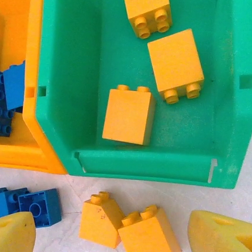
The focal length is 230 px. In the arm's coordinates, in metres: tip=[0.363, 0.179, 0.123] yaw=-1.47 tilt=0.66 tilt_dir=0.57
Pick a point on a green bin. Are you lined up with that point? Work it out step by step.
Green bin: at (145, 164)
Spot straight below the gripper: (153, 192)
Offset right in the image ≈ 0.002 m
Offset up in the image ≈ 0.024 m
Image right, in the arm's axes = (cos(yaw), sin(yaw)) = (cos(-1.47), sin(-1.47)) = (0.101, -0.995)
Image up, in the arm's axes = (-sin(yaw), cos(yaw)) = (0.995, 0.101)
Move = offset right * image right + offset up * image up = 0.002 * (0.101, -0.995) + 0.024 * (0.995, 0.101) = (0.024, 0.000) m
New position = tip + move = (0.363, 0.179) + (0.024, 0.000) = (0.387, 0.179) m
Length of the move = sqrt(0.024^2 + 0.000^2) = 0.024 m
Lined up (within 0.02 m)? 0.024 >= 0.02, so no
